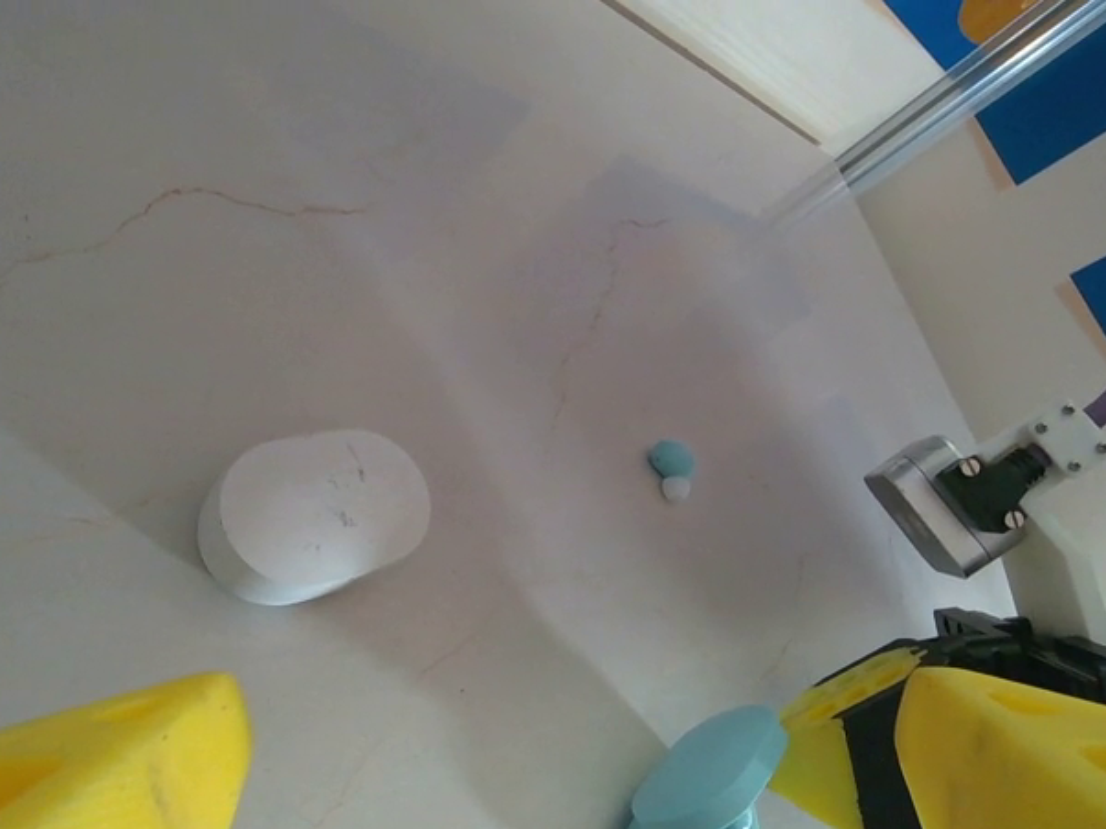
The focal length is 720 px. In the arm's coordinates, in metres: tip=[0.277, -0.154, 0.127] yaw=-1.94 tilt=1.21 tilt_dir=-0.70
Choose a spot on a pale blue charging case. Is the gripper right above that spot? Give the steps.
Pale blue charging case: at (696, 824)
Spot straight below the gripper: (246, 818)
Gap right in the picture: about 0.106 m
Gap up in the picture: about 0.004 m
Picture right, in the arm's axes = (cos(yaw), sin(yaw)) = (cos(-1.94), sin(-1.94)) = (-0.361, -0.933)
Picture up, in the arm's axes = (-sin(yaw), cos(yaw)) = (0.933, -0.361)
Move = gap right * picture right + gap up * picture up = 0.106 * (-0.361, -0.933) + 0.004 * (0.933, -0.361) = (-0.035, -0.100) m
Target = tip + move = (0.277, -0.154) + (-0.035, -0.100) = (0.242, -0.254) m
Distance to move = sqrt((-0.035)^2 + (-0.100)^2) = 0.106 m
Lined up (within 0.02 m)? 0.106 >= 0.02, so no
